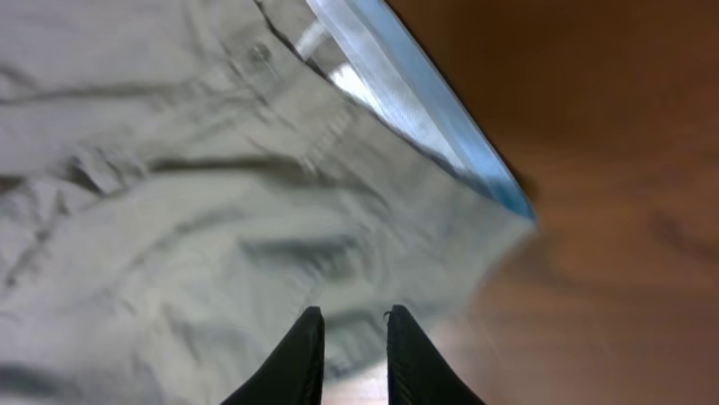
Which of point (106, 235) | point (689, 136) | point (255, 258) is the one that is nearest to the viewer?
point (689, 136)

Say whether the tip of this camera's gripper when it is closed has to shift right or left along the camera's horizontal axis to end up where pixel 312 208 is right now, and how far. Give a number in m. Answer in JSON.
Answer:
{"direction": "left", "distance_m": 0.030}

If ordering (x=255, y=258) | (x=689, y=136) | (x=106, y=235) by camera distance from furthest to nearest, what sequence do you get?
(x=106, y=235), (x=255, y=258), (x=689, y=136)

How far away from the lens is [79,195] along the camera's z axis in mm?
309

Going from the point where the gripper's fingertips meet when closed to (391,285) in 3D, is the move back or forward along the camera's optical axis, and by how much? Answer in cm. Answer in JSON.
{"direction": "forward", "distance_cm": 15.1}

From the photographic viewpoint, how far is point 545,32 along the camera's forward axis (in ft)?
0.707

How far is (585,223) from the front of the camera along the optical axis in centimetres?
21.6

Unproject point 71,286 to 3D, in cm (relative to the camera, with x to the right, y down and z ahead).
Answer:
(-24.9, 7.5, 31.6)

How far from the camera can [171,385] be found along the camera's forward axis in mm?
294

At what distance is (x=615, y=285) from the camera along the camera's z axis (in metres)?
0.213

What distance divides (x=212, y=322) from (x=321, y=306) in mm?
93

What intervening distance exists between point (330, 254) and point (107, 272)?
200mm

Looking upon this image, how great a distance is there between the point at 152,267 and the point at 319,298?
145 millimetres

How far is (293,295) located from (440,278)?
105 millimetres

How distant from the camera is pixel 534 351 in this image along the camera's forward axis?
0.226 metres

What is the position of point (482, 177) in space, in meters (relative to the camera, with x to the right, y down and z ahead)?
(0.079, -0.015, 0.228)

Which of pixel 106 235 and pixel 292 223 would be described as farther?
pixel 106 235

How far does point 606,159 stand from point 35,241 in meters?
0.452

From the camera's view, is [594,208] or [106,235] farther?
[106,235]

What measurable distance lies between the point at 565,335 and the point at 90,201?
37.2cm

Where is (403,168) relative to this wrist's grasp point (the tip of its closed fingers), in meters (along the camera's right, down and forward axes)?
(0.032, -0.056, 0.145)

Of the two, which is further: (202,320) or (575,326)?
(202,320)

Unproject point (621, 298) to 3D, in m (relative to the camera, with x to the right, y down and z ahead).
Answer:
(0.157, 0.058, 0.213)

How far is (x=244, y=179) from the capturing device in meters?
0.269

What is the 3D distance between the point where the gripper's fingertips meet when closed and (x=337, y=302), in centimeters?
16.5

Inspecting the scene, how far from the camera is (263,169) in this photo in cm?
26.5

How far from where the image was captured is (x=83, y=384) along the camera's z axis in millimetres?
317
